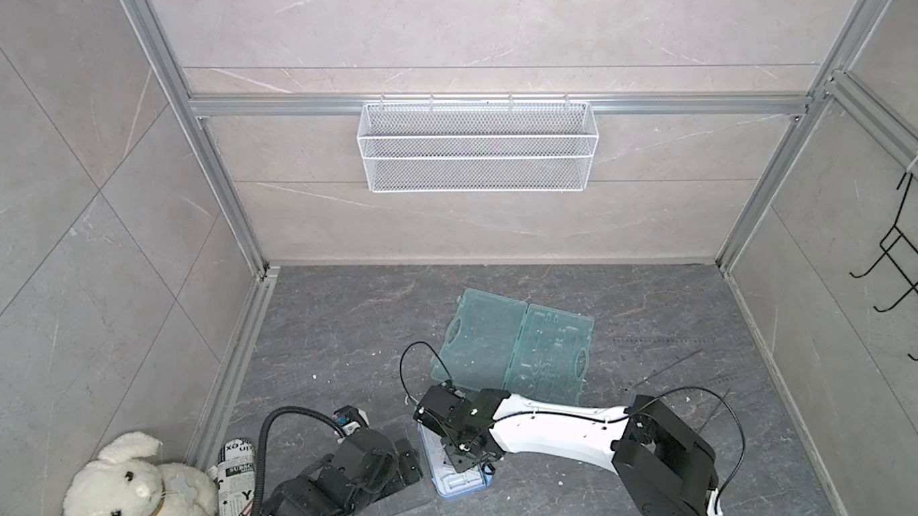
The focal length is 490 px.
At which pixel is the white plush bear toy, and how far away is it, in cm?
(174, 512), 76.2 cm
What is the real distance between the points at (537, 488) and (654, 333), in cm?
45.4
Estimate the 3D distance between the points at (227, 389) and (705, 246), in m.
1.184
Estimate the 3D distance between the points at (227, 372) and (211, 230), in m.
0.316
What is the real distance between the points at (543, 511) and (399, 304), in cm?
55.3
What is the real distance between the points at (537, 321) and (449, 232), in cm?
31.0
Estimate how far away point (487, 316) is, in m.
1.132
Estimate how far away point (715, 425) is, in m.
0.957
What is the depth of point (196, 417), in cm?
102.3
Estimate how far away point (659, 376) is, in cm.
102.9
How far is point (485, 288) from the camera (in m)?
1.181
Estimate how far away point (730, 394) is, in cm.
100.0
